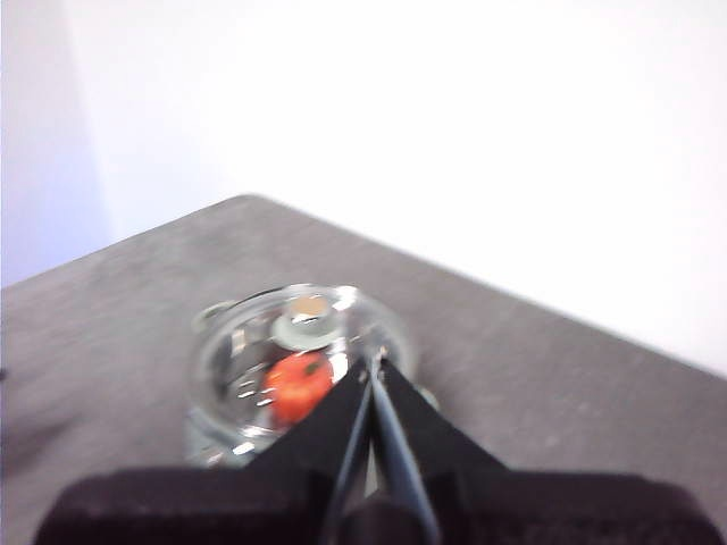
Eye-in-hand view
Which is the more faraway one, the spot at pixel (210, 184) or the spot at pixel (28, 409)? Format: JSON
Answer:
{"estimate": "spot at pixel (210, 184)"}
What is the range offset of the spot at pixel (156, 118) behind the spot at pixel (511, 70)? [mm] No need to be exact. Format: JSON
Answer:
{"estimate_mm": 506}
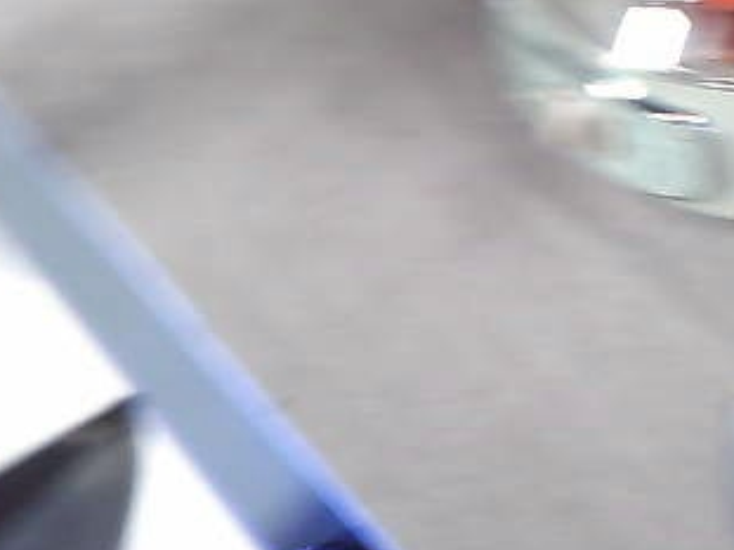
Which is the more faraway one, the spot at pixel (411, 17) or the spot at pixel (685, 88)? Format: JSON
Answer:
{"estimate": "spot at pixel (411, 17)"}
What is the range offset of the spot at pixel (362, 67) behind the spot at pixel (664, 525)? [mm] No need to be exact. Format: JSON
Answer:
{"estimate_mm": 135}
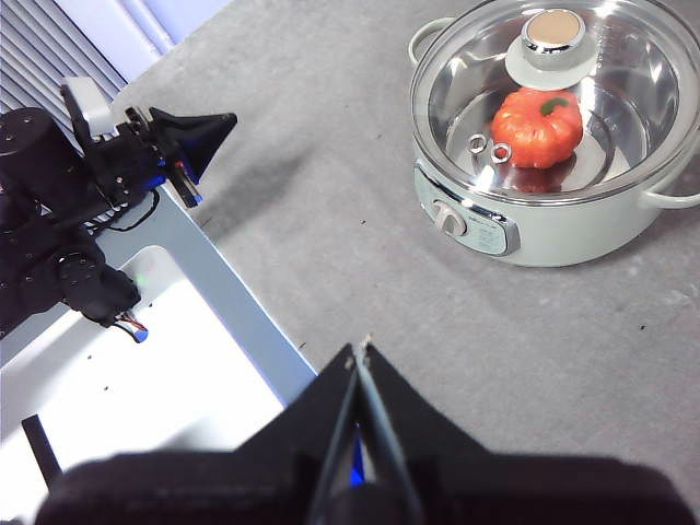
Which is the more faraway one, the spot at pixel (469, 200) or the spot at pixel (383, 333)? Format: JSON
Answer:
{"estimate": "spot at pixel (383, 333)"}
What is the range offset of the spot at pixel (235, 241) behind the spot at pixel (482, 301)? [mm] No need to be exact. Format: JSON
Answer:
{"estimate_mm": 109}
